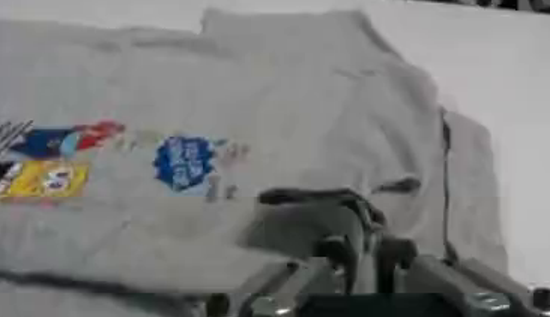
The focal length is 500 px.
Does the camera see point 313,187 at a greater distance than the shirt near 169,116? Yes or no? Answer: no
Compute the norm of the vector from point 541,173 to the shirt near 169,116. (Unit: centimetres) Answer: 25.4 centimetres
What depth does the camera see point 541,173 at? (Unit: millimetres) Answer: 308 millimetres
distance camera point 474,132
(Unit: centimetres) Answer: 33.2 centimetres
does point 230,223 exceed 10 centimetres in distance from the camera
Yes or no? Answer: yes
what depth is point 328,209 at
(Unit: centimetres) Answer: 25.2 centimetres
